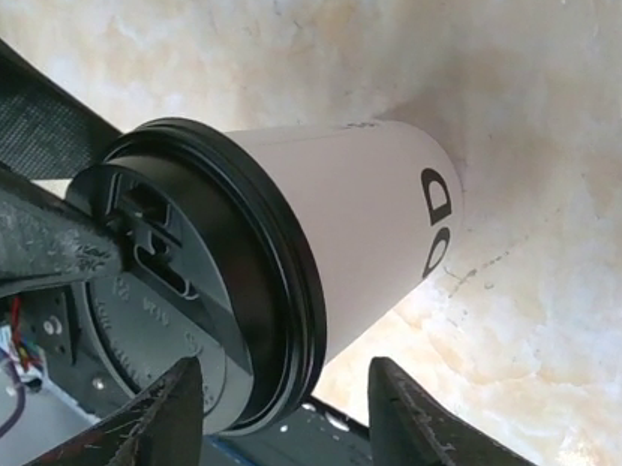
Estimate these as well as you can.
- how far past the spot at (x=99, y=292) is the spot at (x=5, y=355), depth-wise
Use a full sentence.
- With the spot at (x=99, y=292) set to zero depth, the spot at (x=5, y=355) sits at 370 mm.
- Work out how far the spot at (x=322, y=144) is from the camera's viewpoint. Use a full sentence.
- The distance from the camera to the spot at (x=322, y=144) is 190 mm.
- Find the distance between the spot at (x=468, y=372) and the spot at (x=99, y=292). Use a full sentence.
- The actual distance between the spot at (x=468, y=372) and the spot at (x=99, y=292) is close to 149 mm.
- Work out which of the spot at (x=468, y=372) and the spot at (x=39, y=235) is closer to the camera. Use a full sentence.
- Of the spot at (x=468, y=372) and the spot at (x=39, y=235), the shallower in depth is the spot at (x=39, y=235).
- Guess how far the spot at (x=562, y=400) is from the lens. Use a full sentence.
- The spot at (x=562, y=400) is at a depth of 235 mm.
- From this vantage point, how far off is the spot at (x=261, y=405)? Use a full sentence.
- Looking through the camera, the spot at (x=261, y=405) is about 157 mm away.
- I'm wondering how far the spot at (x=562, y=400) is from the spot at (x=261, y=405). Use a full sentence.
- The straight-line distance between the spot at (x=261, y=405) and the spot at (x=562, y=400) is 132 mm.
